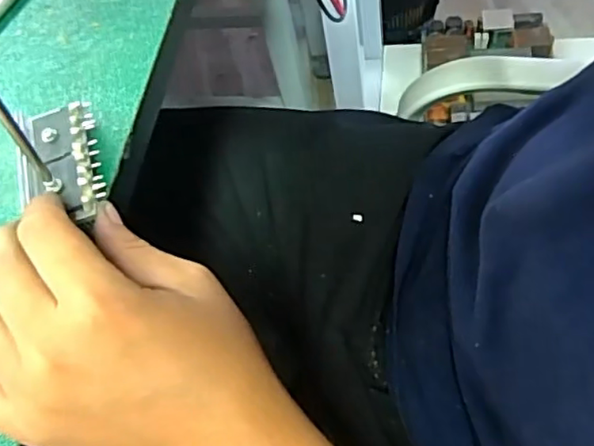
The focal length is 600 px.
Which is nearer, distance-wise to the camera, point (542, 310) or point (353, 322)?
point (542, 310)

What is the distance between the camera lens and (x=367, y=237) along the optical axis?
18.10 inches

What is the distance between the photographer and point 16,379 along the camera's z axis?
213 millimetres

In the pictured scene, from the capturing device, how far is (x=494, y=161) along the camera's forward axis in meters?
0.38

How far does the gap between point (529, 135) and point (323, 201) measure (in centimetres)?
16.8

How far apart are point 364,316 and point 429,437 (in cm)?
10.1

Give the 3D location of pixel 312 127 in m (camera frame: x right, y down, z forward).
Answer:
(0.015, -0.084, 0.537)

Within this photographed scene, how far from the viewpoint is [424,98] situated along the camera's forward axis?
0.52 meters

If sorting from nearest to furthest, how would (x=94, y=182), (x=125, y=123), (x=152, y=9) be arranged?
(x=94, y=182)
(x=125, y=123)
(x=152, y=9)

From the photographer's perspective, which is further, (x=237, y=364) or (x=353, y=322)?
(x=353, y=322)

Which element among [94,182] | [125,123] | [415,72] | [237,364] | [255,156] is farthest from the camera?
[415,72]

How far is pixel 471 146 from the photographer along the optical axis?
1.471 feet

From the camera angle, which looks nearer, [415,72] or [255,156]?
[255,156]

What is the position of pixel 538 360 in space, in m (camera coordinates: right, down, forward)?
(0.120, 0.068, 0.290)

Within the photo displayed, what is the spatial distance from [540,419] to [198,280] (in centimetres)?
18.1

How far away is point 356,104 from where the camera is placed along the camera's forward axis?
1.09 meters

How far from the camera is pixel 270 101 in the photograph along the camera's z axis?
1093 millimetres

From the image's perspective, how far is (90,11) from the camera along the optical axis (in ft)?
1.16

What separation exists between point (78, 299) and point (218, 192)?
0.34 m

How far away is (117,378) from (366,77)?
95.5cm

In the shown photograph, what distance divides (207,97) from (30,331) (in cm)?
96.9

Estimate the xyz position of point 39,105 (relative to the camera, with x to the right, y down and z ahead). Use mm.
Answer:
(-133, -61, 321)

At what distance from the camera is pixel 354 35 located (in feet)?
3.61
